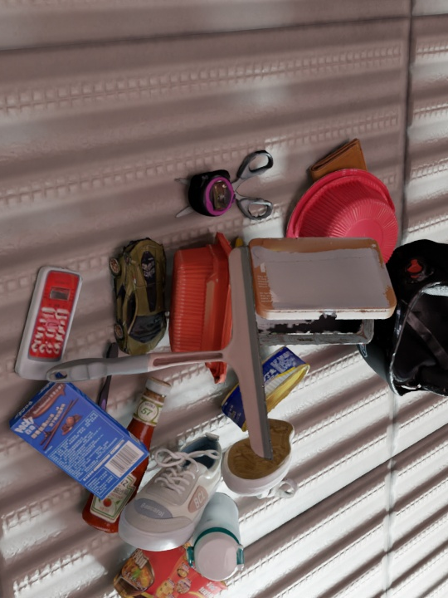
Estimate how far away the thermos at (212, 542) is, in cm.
103.9
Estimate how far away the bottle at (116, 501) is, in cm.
100.0
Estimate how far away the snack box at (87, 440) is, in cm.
92.6
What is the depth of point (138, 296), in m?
0.942
